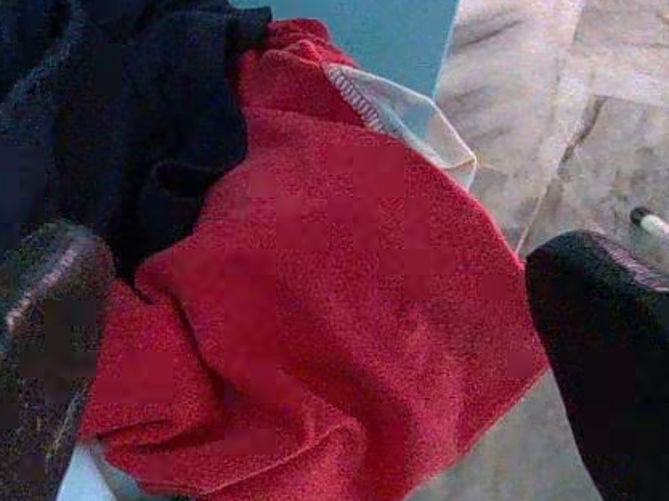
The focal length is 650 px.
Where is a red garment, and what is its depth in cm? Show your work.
Position in the image: (324, 320)
Edge pixels: (131, 476), (439, 169)
Span in pixels = sqrt((439 - 131)^2 + (476 - 169)^2) = 435 px
Actual span: about 11.4 cm
Distance = focal length * actual span / span in pixels = 650 * 11.4 / 435 = 17.0 cm
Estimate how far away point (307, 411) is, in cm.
15.8
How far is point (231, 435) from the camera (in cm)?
16.0
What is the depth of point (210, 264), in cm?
18.4
